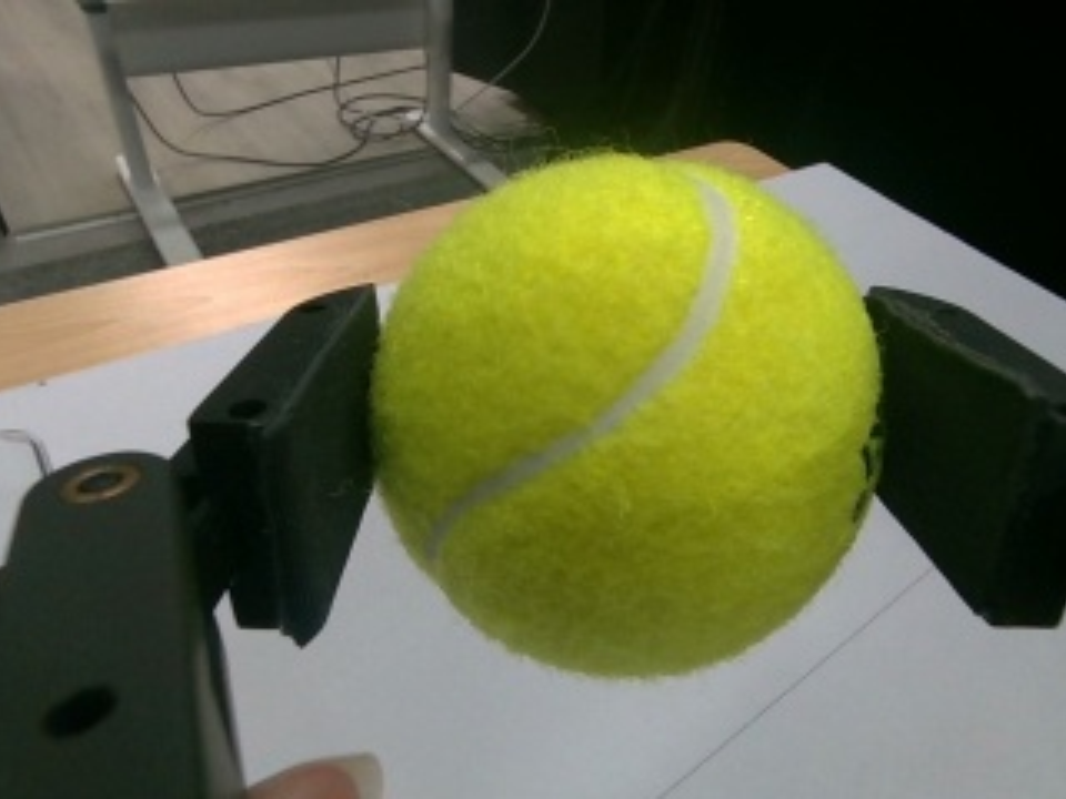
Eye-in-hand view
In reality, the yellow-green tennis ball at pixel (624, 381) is 6.3 cm wide.
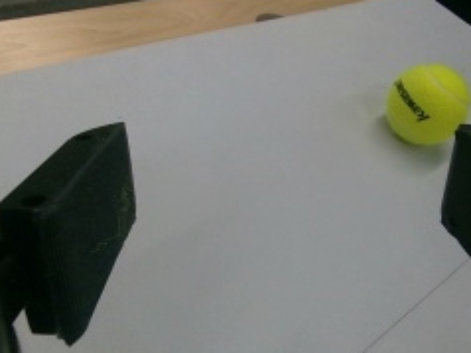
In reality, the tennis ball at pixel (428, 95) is 6.3 cm wide.
